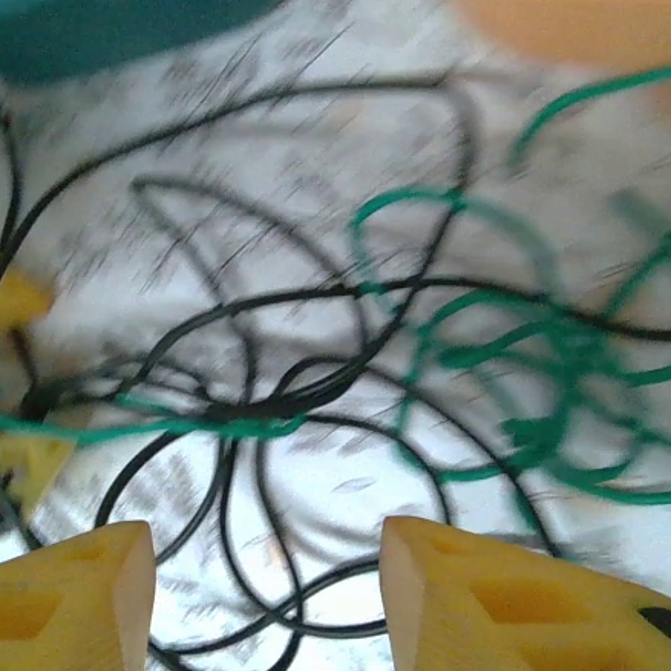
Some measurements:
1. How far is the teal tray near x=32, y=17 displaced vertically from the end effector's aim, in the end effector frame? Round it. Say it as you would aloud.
eight centimetres up
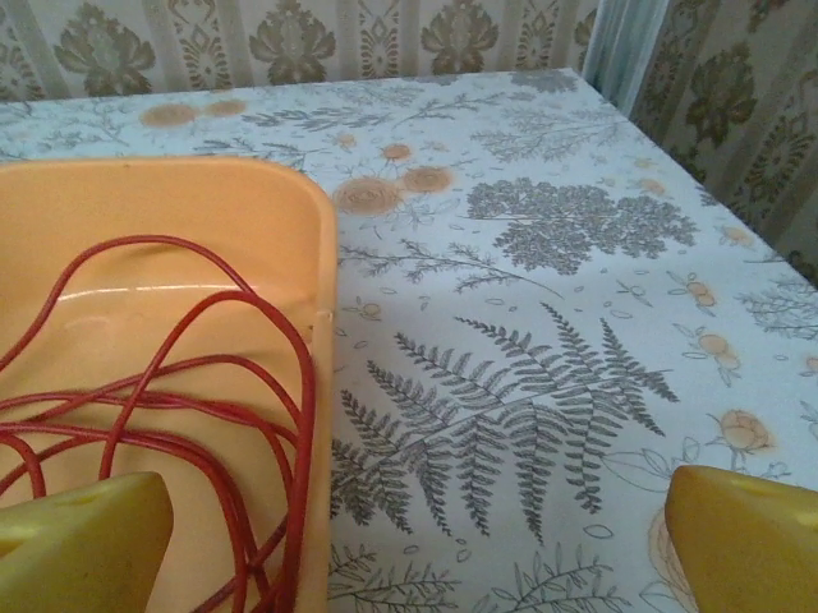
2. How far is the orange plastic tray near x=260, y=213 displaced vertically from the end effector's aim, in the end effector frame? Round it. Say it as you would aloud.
two centimetres up
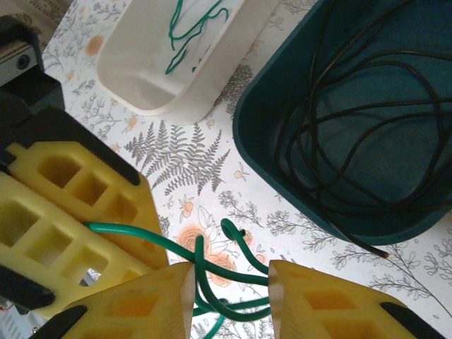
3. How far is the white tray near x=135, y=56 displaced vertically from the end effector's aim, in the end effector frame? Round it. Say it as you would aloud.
five centimetres up
